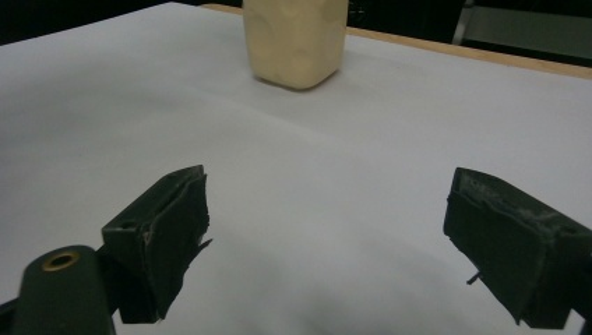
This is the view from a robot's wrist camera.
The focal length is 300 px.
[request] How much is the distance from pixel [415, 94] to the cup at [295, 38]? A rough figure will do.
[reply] 13 cm
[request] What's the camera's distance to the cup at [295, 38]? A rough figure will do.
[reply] 26 cm
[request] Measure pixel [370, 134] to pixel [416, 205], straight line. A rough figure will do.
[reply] 8 cm
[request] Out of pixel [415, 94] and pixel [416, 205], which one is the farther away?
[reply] pixel [415, 94]
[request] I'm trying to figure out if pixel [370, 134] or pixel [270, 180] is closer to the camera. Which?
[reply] pixel [270, 180]
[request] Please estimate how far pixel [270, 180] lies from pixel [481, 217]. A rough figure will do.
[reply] 15 cm
